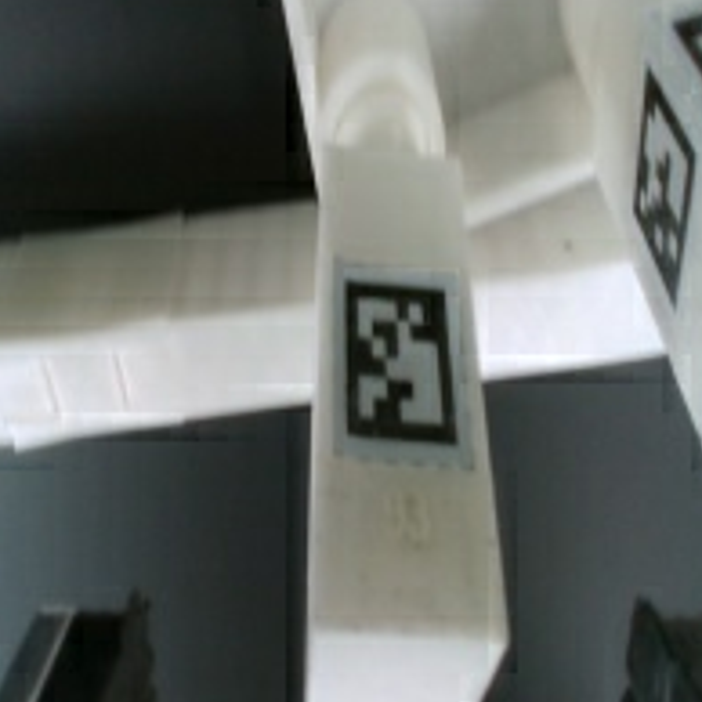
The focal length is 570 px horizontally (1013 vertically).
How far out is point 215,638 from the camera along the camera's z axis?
25.6 centimetres

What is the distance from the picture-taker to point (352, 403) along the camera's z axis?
100mm

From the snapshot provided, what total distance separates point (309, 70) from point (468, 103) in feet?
0.190

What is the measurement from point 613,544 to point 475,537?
18.3 centimetres

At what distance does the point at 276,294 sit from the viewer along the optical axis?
15.9 centimetres

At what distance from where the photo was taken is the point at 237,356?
16.2cm

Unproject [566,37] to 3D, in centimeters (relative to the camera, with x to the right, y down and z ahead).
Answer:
(6.0, -4.9, 15.9)

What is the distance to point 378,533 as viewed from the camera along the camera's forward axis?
9.2 cm

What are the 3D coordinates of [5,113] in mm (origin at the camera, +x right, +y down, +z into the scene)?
(-100, -38, 165)

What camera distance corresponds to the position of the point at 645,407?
22.0 cm

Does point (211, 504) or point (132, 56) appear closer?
point (132, 56)

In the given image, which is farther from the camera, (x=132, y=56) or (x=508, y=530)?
(x=508, y=530)

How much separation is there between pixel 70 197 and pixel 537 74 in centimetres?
14.1

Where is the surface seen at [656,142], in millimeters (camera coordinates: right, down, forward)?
(59, -23, 111)

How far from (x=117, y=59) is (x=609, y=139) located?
13.0 cm

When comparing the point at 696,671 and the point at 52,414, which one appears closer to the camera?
the point at 696,671

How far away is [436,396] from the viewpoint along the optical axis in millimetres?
102

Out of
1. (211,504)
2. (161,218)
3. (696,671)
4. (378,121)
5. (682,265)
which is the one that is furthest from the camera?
(211,504)

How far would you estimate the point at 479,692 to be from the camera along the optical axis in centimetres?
9.6

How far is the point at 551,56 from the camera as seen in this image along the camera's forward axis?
164 millimetres

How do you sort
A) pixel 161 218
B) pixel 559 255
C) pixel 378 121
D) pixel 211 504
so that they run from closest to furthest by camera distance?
pixel 378 121 → pixel 559 255 → pixel 161 218 → pixel 211 504

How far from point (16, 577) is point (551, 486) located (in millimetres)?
220
